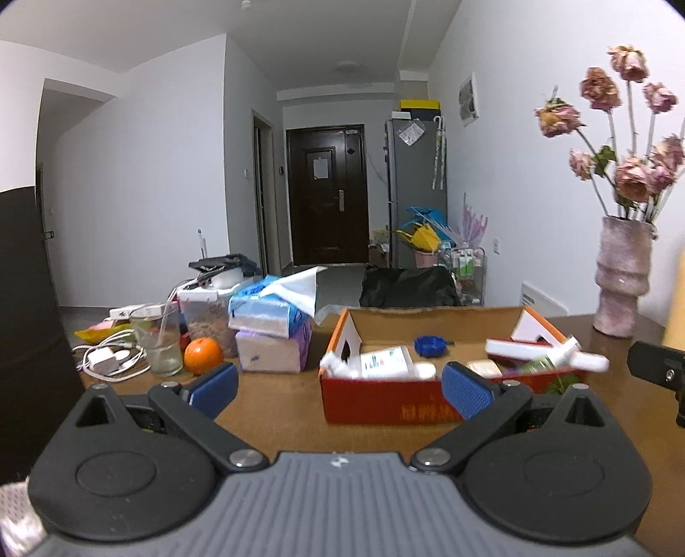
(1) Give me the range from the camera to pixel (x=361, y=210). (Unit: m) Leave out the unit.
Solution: 4.639
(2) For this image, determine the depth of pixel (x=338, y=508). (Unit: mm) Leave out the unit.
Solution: 45
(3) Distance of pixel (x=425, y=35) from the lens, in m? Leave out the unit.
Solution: 2.194
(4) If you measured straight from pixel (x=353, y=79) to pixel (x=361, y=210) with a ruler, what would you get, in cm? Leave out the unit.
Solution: 193.2
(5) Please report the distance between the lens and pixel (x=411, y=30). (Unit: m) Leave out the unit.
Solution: 2.148
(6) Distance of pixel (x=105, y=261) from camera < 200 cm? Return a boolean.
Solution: False
